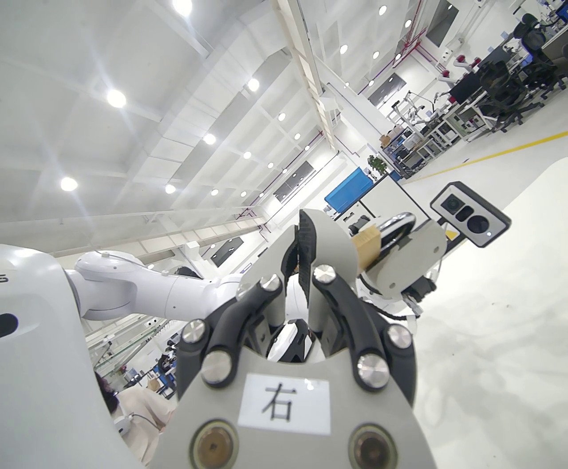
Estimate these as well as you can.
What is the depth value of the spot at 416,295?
It's about 20.2 cm away.
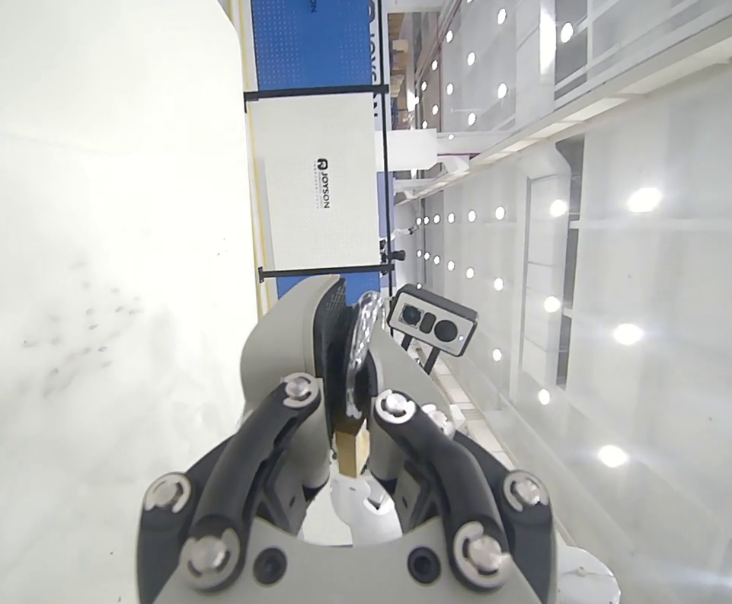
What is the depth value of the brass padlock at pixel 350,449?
It's about 12.2 cm away.
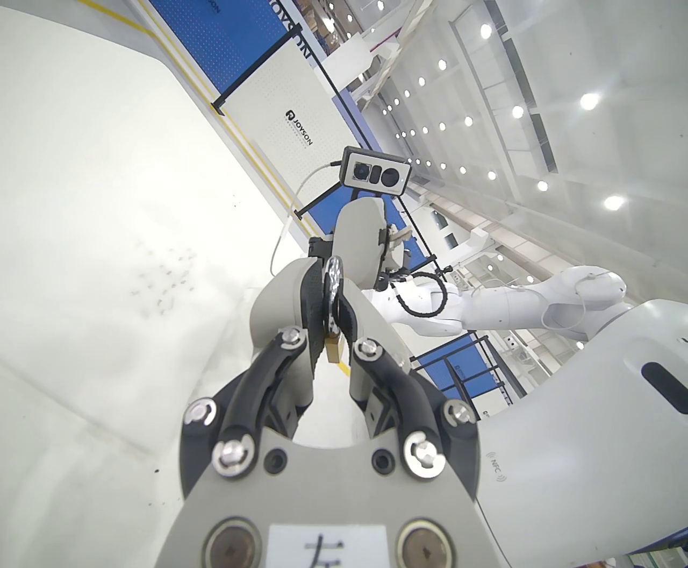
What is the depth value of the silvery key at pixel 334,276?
It's about 12.4 cm away.
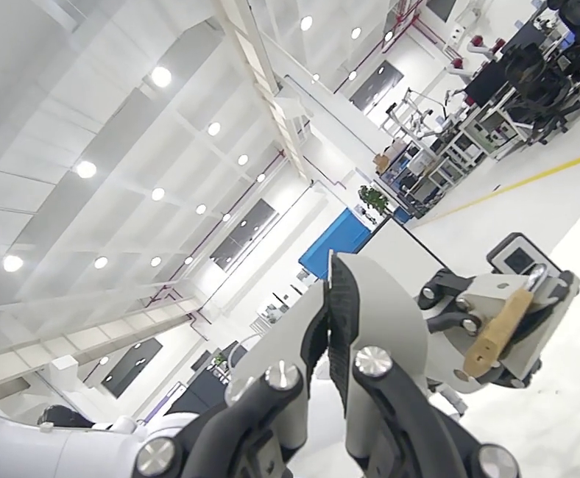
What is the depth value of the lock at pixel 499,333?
It's about 14.6 cm away.
